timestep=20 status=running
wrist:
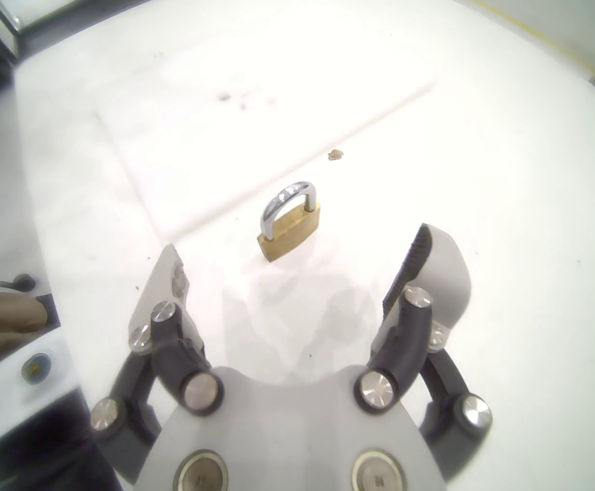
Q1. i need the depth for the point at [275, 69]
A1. Around 238 mm.

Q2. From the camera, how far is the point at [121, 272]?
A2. Around 165 mm.

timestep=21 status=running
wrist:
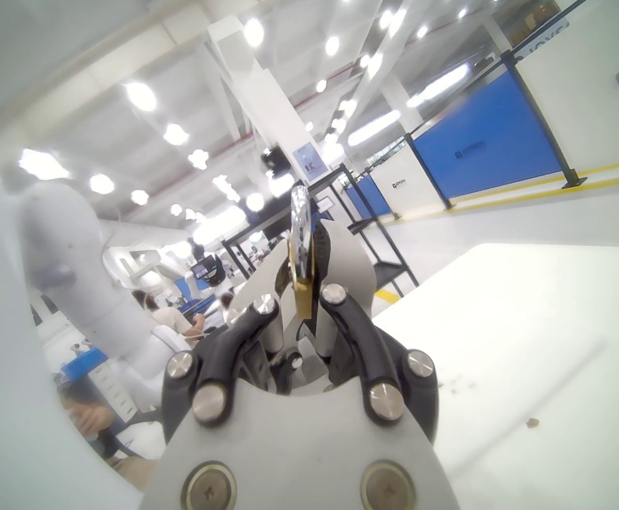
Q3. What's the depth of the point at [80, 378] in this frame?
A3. Around 2268 mm.

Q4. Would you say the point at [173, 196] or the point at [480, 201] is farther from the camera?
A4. The point at [173, 196].

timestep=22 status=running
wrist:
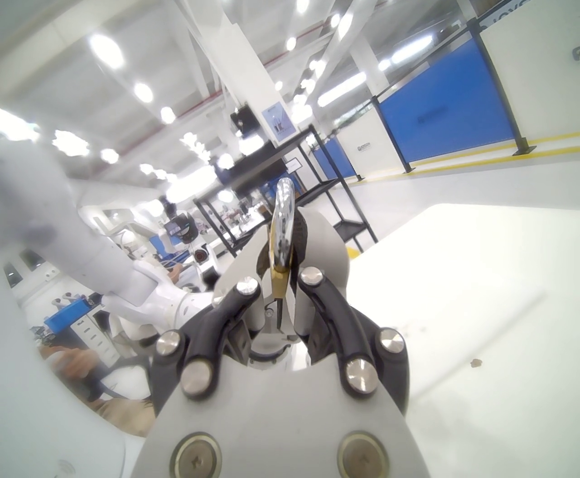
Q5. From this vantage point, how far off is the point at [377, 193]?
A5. Around 3071 mm.

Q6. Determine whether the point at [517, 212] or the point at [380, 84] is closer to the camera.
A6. The point at [517, 212].

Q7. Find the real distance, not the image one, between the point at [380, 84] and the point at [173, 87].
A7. Around 5320 mm.

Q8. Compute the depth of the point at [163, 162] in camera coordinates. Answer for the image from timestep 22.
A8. Around 6201 mm.

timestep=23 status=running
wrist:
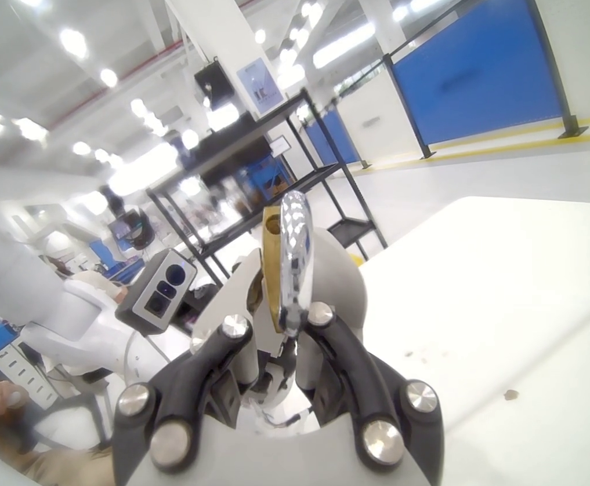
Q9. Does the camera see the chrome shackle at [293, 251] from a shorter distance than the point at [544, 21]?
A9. Yes.

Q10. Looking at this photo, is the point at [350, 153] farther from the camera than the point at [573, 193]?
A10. Yes.

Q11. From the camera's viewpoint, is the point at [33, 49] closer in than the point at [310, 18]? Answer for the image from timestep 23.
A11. Yes.

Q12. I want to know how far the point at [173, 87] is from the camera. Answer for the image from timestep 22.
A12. Around 4694 mm.

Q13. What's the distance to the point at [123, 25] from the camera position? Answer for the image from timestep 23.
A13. Around 4317 mm.

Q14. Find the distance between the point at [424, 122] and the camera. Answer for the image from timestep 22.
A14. Around 2307 mm.

